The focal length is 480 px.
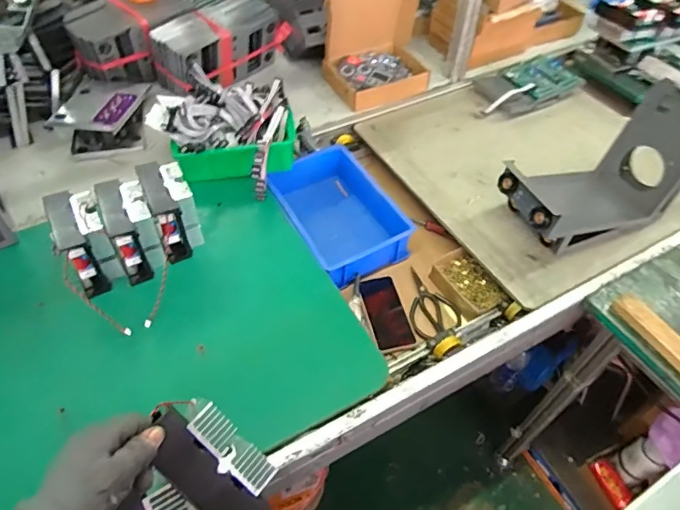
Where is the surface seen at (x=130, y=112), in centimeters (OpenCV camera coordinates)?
(-45.9, -31.2, 104.8)

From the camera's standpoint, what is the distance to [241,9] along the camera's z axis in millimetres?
1181

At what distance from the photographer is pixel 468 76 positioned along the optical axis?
1217mm

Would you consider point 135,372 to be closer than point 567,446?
Yes

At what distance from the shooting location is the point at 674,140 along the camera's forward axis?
2.803 ft

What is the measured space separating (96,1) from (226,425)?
122.6 cm

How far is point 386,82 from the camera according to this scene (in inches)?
46.00

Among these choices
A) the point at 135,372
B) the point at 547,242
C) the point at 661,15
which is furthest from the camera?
the point at 661,15

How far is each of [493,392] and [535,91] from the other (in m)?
0.80

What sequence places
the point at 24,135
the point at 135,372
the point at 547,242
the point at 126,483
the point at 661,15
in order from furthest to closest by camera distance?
1. the point at 661,15
2. the point at 24,135
3. the point at 547,242
4. the point at 135,372
5. the point at 126,483

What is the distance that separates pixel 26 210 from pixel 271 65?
69.6 cm

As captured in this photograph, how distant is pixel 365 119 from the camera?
1.12 meters

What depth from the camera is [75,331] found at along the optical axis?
76.2 centimetres

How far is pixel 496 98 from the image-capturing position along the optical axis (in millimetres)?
1154

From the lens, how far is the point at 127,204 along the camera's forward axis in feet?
2.49

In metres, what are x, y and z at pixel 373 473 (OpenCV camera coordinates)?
(0.093, 0.601, 1.310)

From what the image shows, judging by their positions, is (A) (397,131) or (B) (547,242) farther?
(A) (397,131)

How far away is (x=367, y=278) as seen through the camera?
0.91m

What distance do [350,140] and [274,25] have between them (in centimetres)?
35.8

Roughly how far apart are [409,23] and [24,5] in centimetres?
89.3

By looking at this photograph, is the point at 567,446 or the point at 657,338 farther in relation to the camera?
the point at 567,446

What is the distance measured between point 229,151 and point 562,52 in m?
0.98

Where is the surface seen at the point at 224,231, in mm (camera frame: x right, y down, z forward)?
(-222, -45, 916)
